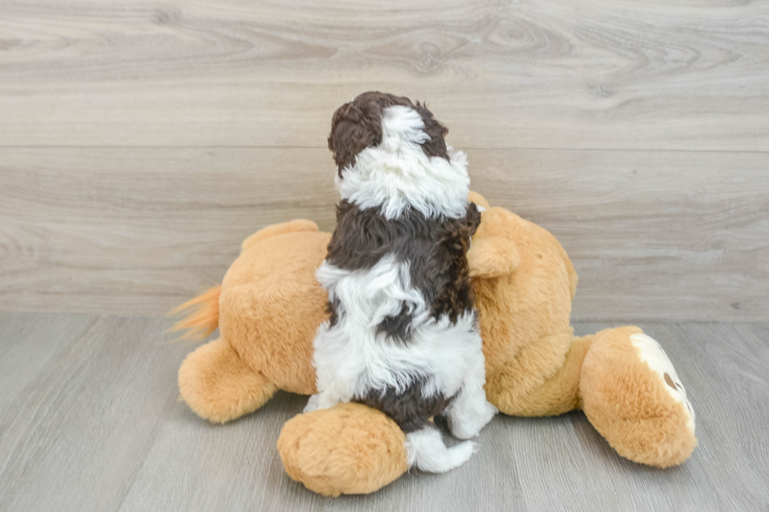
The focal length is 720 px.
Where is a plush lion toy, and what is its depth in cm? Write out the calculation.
Location: (512, 354)
Endpoints: (175, 326), (673, 369)
Span in pixels = sqrt((673 - 175)^2 + (369 - 326)^2) = 500 px
Actual span ≈ 42.0 cm
Depth = focal length * actual span / span in pixels = 720 * 42.0 / 500 = 60.5 cm
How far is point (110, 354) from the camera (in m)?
0.749
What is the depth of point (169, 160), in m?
0.741
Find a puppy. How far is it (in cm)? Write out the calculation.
Location: (402, 281)
Endpoints: (380, 92), (424, 469)
Span in pixels = sqrt((424 - 380)^2 + (469 - 92)^2) = 380 px
Actual span ≈ 28.3 cm
Depth = focal length * actual span / span in pixels = 720 * 28.3 / 380 = 53.6 cm
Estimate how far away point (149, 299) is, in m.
0.819
